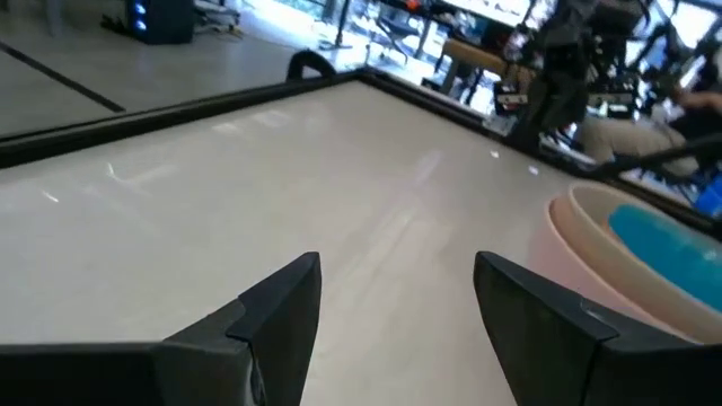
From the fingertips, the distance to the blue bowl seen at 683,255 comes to 32.4 centimetres.
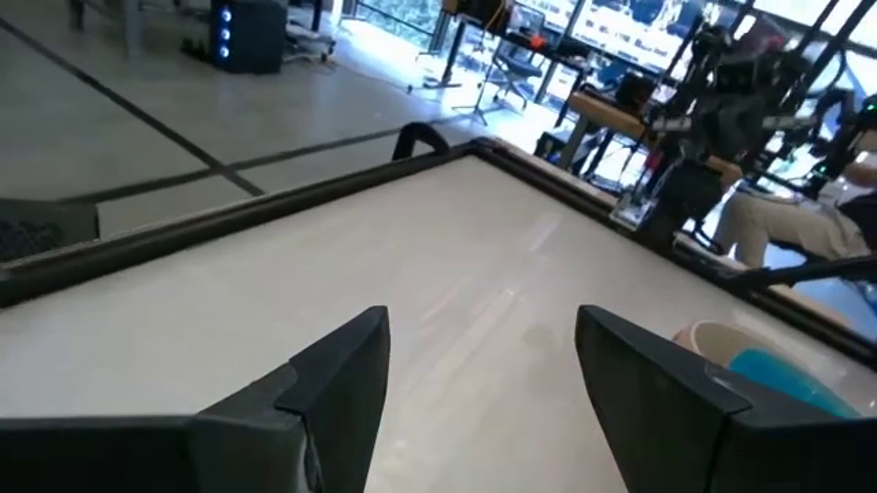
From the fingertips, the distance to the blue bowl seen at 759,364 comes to 37.3 centimetres.
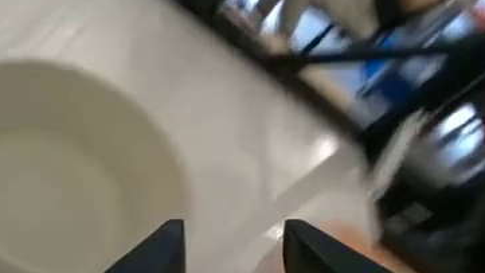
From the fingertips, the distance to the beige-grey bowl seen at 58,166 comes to 26.2 centimetres.
